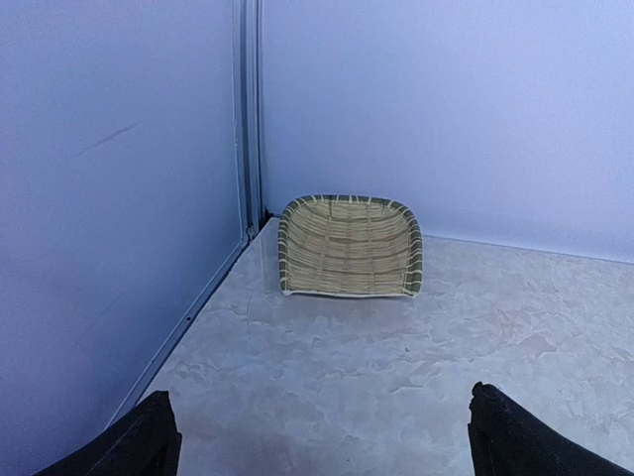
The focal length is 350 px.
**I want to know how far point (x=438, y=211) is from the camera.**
~19.0 inches

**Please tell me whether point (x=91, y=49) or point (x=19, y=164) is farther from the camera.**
Point (x=91, y=49)

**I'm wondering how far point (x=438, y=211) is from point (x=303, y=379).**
~12.8 inches

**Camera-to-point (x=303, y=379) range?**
~10.2 inches

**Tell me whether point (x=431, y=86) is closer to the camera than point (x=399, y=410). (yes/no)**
No

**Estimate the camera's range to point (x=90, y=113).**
~8.1 inches

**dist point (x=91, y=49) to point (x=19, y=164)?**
~3.9 inches

